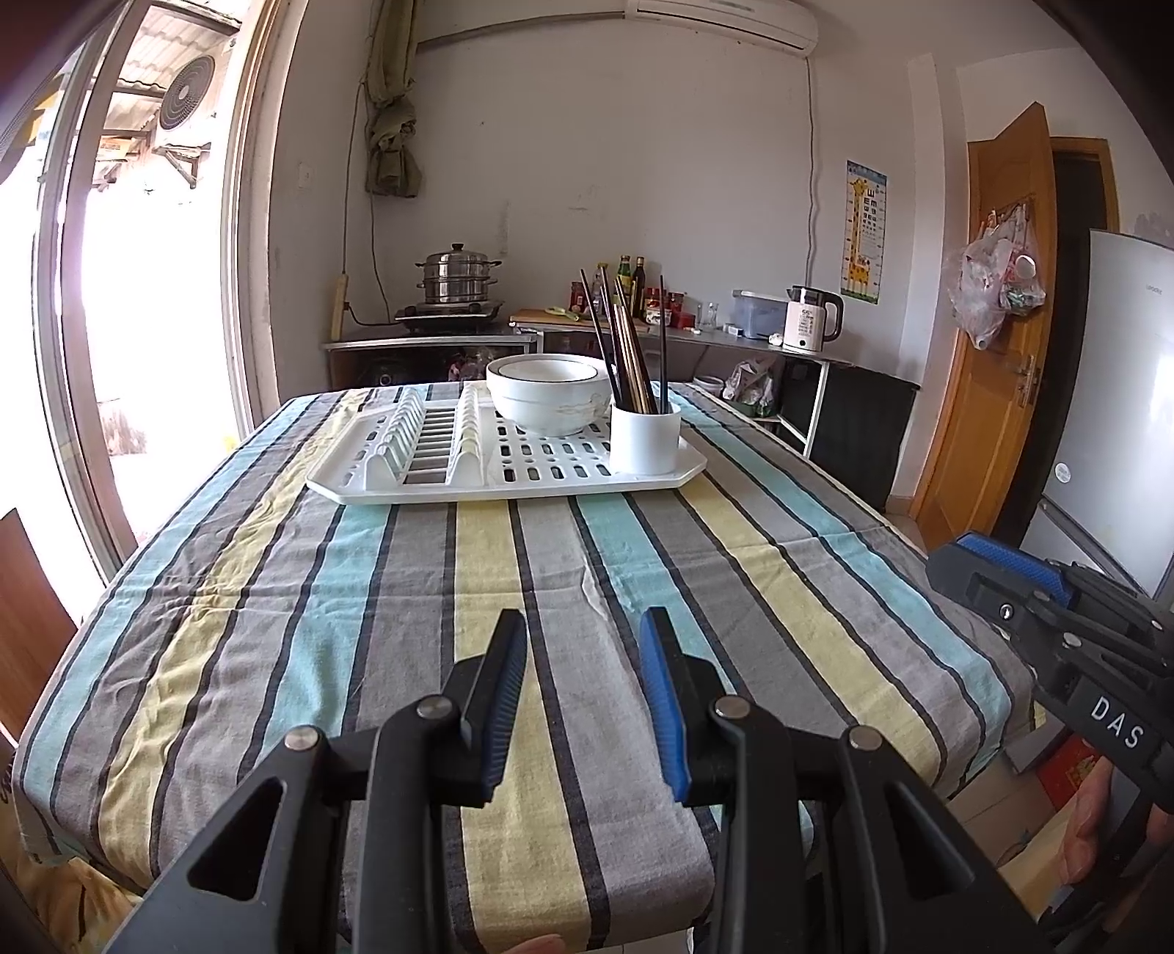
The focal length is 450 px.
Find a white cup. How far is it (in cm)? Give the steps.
Location: (646, 442)
Endpoints: (610, 440), (678, 440)
Span in pixels = 678 - 610 = 68 px
Actual span ≈ 6.5 cm
Distance = focal length * actual span / span in pixels = 450 * 6.5 / 68 = 43.0 cm
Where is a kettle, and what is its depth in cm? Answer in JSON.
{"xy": [805, 332], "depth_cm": 131.7}
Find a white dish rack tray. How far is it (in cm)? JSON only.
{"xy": [405, 452], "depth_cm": 43.5}
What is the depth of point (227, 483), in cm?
38.8
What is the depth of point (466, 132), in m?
1.32
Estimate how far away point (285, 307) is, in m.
1.03
